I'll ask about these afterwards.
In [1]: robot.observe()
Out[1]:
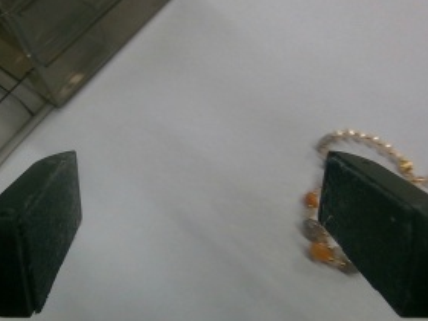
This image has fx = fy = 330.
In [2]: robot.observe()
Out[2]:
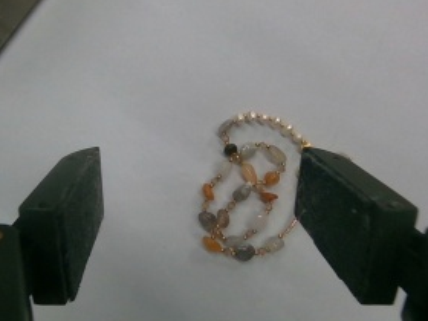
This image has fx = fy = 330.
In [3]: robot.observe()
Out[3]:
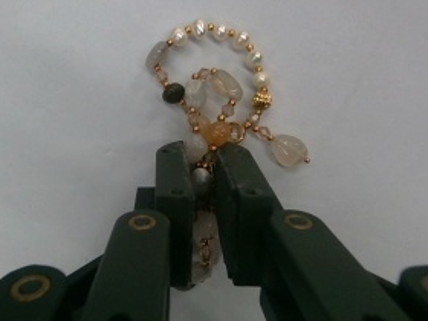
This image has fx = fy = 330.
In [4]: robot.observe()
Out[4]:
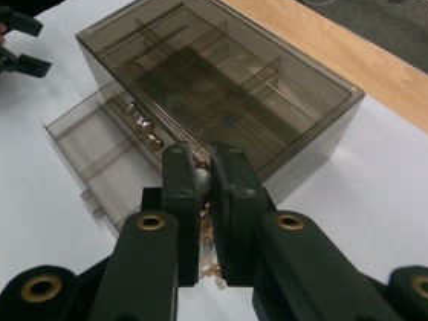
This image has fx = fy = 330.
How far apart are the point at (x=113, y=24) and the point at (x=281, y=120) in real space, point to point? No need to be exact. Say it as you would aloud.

Twenty centimetres.

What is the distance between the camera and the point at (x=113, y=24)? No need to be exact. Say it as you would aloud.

Thirty-three centimetres.

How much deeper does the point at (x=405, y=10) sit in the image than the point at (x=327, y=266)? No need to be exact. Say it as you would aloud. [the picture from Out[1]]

Seven centimetres.

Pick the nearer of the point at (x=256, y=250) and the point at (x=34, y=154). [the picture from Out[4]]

The point at (x=256, y=250).

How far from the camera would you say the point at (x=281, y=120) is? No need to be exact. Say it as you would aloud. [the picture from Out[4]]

Thirty-six centimetres.

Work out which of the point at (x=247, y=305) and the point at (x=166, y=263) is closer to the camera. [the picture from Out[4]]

The point at (x=166, y=263).

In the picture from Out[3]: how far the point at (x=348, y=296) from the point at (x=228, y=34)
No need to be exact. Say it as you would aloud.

Eight centimetres.

